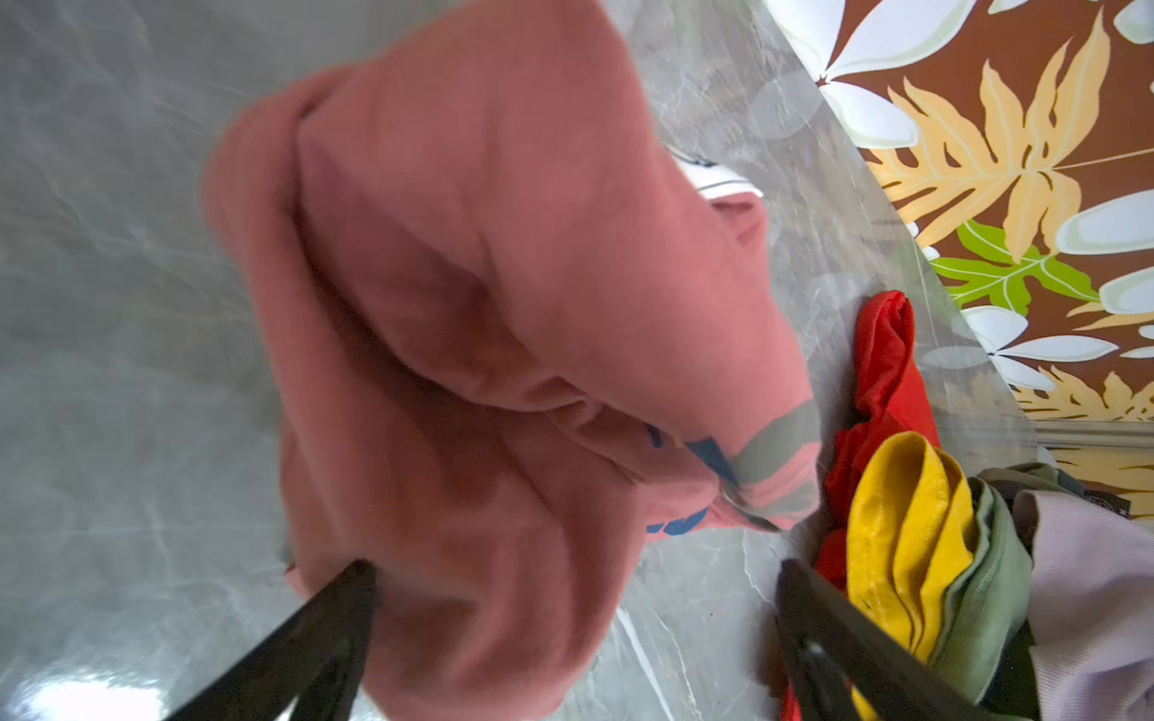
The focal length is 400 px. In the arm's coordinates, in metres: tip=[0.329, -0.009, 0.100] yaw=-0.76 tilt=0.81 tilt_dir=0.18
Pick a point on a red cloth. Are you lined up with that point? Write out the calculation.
Red cloth: at (891, 401)
Spot straight below the gripper: (458, 517)
Gap right in the picture: about 0.305 m
Gap up in the picture: about 0.050 m
Picture right, in the arm's axes = (cos(yaw), sin(yaw)) = (cos(-0.76), sin(-0.76)) = (0.725, -0.689)
Picture up, in the arm's axes = (-sin(yaw), cos(yaw)) = (0.689, 0.725)
Move = gap right * picture right + gap up * picture up = 0.305 * (0.725, -0.689) + 0.050 * (0.689, 0.725) = (0.256, -0.174) m
Target = tip + move = (0.329, -0.009) + (0.256, -0.174) = (0.585, -0.183) m
Distance to move = sqrt(0.256^2 + (-0.174)^2) = 0.310 m
Lined up (within 0.02 m)? 0.310 >= 0.02, so no
